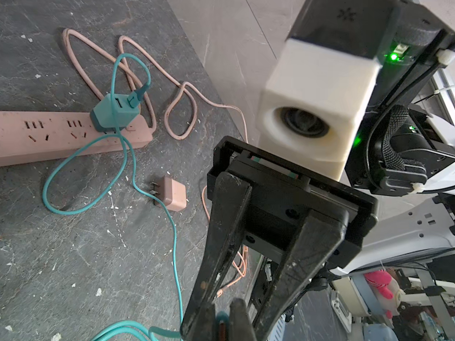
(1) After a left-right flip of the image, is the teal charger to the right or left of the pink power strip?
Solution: left
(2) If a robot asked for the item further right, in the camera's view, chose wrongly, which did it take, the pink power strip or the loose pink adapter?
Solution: the pink power strip
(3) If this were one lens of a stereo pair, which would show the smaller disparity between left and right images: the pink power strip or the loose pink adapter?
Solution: the loose pink adapter
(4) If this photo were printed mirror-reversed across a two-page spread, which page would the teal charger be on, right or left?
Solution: right
